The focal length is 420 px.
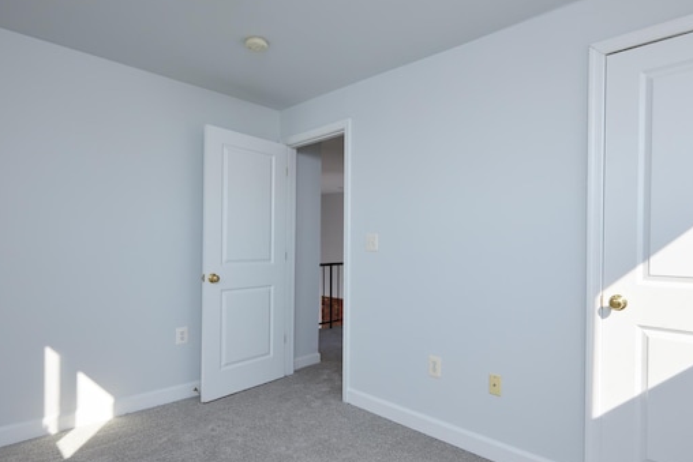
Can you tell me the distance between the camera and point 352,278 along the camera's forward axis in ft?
9.87

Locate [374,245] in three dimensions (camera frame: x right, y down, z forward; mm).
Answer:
(196, 106, 2892)

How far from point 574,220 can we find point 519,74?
82cm

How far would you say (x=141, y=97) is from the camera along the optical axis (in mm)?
2931

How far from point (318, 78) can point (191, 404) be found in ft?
8.09

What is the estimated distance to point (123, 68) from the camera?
2.85 metres

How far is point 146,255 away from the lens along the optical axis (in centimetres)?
294

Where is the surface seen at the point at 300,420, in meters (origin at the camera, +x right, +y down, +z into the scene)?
(-0.29, 1.22, 2.65)

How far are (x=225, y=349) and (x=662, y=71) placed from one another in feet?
9.88

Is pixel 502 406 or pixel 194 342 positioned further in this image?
pixel 194 342

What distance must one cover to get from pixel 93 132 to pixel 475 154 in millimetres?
2353

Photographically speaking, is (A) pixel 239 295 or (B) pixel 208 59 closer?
(B) pixel 208 59

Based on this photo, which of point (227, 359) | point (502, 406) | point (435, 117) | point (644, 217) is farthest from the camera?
point (227, 359)

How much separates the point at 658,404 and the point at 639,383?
0.32 feet

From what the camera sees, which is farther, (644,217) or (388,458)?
(388,458)

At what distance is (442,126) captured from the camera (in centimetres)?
251

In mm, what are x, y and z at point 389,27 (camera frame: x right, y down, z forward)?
(233, -1085, 2287)

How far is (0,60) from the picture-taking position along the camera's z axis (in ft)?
7.91

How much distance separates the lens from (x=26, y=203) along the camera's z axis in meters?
2.46

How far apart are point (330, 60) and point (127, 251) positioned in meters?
1.83

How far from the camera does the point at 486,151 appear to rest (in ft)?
7.54

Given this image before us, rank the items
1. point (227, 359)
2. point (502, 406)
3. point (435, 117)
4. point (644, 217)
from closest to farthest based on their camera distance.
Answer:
point (644, 217), point (502, 406), point (435, 117), point (227, 359)

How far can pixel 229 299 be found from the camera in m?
3.14
